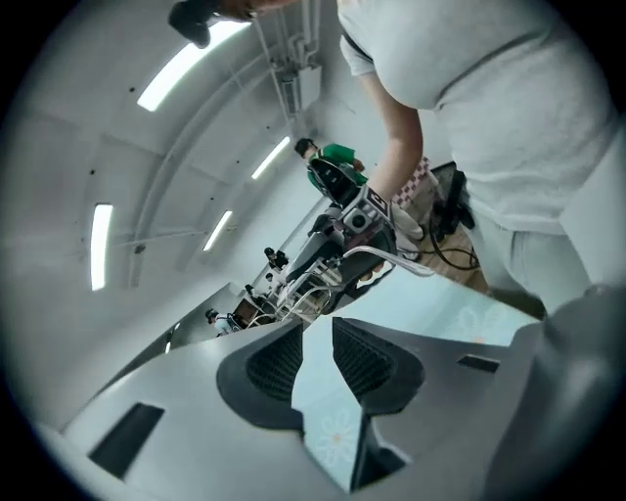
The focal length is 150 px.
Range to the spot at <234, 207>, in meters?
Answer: It's 4.266 m away.
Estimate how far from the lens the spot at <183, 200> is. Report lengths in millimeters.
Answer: 2416 mm or so.
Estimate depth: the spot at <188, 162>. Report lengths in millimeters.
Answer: 1968 mm, roughly.
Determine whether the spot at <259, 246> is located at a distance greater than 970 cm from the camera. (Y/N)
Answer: N
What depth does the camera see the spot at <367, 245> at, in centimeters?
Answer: Looks like 19.7 cm.
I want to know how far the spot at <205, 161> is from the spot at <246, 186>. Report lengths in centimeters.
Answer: About 180.3 cm.
